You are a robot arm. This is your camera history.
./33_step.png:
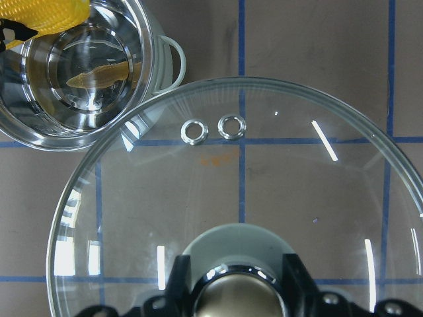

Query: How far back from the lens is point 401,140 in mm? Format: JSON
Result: {"estimate_mm": 490}
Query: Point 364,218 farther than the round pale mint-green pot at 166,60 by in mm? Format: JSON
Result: {"estimate_mm": 98}
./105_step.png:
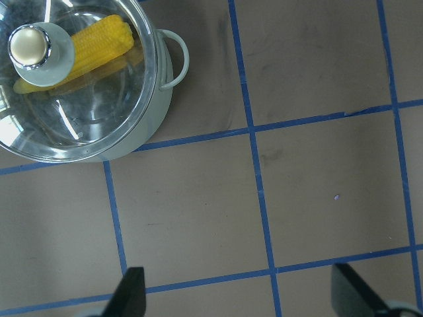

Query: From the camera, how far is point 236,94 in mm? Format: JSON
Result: {"estimate_mm": 495}
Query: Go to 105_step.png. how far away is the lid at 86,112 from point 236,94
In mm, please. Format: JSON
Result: {"estimate_mm": 231}
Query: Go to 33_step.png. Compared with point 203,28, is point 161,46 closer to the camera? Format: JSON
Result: {"estimate": true}
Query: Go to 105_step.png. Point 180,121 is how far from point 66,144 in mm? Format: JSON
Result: {"estimate_mm": 172}
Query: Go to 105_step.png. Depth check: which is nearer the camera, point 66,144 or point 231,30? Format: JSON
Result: {"estimate": "point 66,144"}
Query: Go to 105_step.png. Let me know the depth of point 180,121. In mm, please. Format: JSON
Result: {"estimate_mm": 497}
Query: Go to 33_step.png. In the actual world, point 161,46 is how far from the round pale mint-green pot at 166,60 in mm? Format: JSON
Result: {"estimate_mm": 27}
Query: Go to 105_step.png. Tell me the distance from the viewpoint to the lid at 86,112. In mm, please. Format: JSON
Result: {"estimate_mm": 452}
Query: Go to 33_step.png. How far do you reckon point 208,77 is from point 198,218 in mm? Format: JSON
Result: {"estimate_mm": 225}
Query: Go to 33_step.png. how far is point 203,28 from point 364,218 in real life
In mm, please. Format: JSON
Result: {"estimate_mm": 404}
